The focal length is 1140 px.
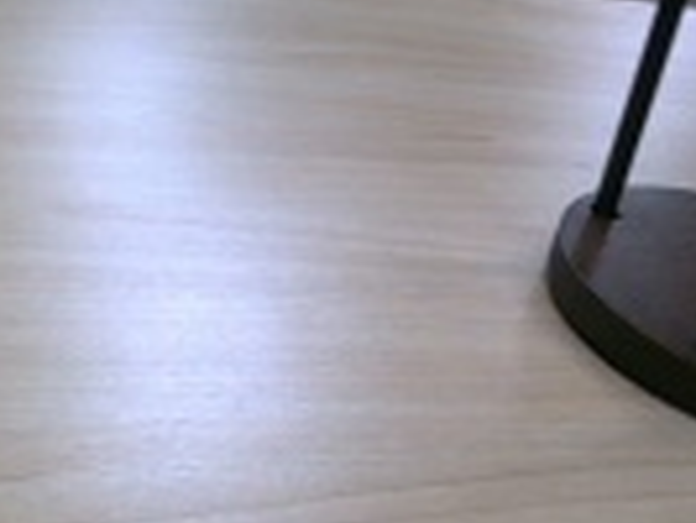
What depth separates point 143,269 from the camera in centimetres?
25.0

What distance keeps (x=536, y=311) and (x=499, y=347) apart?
0.075 feet

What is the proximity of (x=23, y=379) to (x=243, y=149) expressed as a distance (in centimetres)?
12.6

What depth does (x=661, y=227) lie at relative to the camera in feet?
0.997

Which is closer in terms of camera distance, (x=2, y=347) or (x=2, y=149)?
(x=2, y=347)

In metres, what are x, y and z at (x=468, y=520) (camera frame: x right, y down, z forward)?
(0.021, 0.046, 0.199)

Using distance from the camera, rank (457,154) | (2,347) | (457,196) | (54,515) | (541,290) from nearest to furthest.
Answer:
(54,515) → (2,347) → (541,290) → (457,196) → (457,154)

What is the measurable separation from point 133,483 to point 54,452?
15mm

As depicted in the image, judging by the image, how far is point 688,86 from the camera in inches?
18.37

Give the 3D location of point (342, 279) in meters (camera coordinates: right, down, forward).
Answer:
(-0.001, 0.005, 0.267)

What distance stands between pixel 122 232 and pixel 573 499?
4.67 inches

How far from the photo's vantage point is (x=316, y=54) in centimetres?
40.1

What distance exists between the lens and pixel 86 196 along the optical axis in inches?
10.82

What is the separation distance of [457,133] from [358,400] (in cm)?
15.9

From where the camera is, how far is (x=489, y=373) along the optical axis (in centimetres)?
24.4

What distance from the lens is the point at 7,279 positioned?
23.6 cm

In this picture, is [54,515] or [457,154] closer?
[54,515]

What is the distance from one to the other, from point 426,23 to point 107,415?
29.9cm

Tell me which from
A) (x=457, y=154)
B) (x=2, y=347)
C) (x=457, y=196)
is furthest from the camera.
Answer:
(x=457, y=154)

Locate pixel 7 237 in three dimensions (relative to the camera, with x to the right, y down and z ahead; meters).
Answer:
(-0.075, -0.005, 0.250)

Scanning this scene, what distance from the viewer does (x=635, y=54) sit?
1.610 feet

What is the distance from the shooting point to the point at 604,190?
0.301 meters

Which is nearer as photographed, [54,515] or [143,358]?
[54,515]
